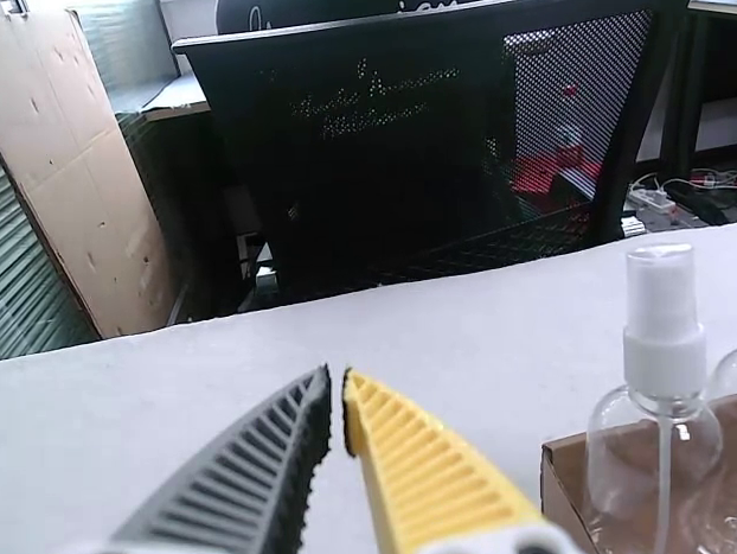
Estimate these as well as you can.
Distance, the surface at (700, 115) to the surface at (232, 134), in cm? 163 cm
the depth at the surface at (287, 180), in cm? 55 cm
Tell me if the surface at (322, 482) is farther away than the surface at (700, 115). No
